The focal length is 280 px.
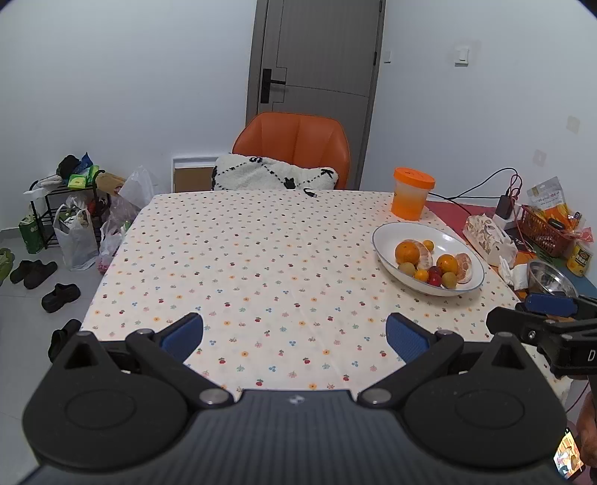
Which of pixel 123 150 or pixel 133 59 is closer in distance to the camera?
pixel 133 59

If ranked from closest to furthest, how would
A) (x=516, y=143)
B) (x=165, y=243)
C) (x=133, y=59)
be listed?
(x=165, y=243) → (x=516, y=143) → (x=133, y=59)

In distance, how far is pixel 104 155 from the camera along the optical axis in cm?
147.3

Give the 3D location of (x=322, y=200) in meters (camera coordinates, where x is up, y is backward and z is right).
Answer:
(0.117, -0.655, 0.062)

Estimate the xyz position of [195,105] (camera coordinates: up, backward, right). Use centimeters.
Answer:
(90.7, -150.3, -63.6)

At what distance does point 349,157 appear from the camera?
1003 millimetres

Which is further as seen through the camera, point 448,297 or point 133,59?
point 133,59

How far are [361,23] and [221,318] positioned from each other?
202.9cm

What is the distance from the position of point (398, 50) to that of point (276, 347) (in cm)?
185.0

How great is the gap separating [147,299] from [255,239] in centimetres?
21.3

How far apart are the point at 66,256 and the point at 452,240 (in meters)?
1.942

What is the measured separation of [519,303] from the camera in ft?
1.183

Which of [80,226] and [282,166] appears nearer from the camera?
[282,166]

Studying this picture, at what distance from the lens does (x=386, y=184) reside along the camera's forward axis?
5.633 ft

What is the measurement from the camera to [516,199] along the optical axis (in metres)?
0.654

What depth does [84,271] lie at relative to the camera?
137.4 centimetres

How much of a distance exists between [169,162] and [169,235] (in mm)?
1449

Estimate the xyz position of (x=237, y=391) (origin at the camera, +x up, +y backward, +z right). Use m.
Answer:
(-0.135, -0.238, -0.056)

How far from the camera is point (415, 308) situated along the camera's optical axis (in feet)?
1.187

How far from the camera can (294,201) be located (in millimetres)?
638

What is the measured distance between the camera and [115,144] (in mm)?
1461

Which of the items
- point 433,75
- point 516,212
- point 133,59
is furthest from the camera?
point 133,59

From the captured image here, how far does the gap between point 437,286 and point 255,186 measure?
2.489ft
